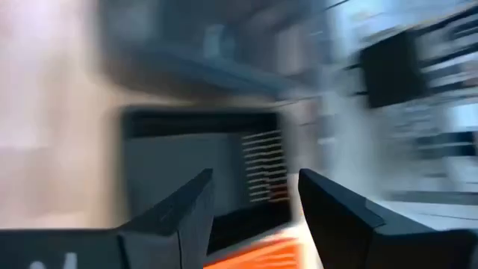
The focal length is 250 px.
| the orange basket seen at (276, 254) offset above or below gripper aim (wrist camera) | down by 0.12 m |
| the orange basket along-axis offset from the jaw tips | 0.07 m |
| the orange basket left or right of hand | right |
